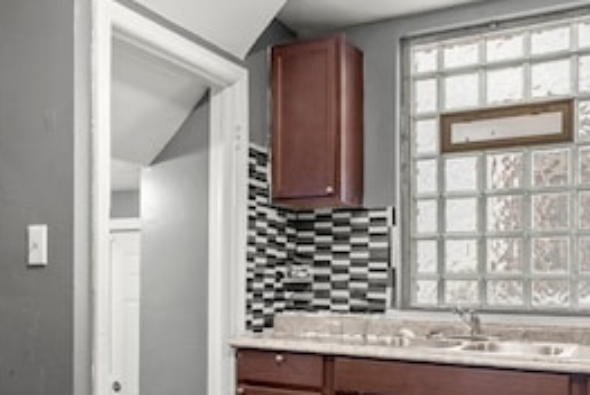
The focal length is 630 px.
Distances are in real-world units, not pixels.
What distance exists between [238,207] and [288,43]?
0.89 metres

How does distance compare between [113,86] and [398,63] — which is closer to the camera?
[113,86]

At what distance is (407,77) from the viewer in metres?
3.35

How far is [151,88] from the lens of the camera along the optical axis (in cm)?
291

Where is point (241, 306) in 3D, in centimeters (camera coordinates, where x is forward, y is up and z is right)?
(292, -52, -25)

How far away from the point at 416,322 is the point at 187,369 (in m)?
1.14

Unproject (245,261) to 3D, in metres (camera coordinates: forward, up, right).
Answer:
(2.97, -0.31, -0.23)

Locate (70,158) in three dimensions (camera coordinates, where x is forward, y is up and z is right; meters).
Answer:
(2.10, 0.12, -0.73)

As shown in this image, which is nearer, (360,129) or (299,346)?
(299,346)

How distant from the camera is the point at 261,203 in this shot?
318 cm

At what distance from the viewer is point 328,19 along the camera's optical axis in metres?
3.37

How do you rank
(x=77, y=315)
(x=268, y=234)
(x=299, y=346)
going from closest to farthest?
(x=77, y=315) → (x=299, y=346) → (x=268, y=234)

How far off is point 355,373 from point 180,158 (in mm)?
1354

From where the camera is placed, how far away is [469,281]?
310 centimetres

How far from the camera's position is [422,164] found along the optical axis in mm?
3292

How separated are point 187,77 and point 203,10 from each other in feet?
1.12

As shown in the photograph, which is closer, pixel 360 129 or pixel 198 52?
pixel 198 52

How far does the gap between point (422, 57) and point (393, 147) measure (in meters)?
0.49

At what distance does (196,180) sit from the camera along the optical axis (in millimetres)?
3071

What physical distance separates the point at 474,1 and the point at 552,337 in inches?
63.3

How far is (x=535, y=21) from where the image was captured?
3.10 meters

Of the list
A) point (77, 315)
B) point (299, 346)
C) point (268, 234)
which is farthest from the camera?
point (268, 234)

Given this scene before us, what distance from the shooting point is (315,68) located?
3.20 meters
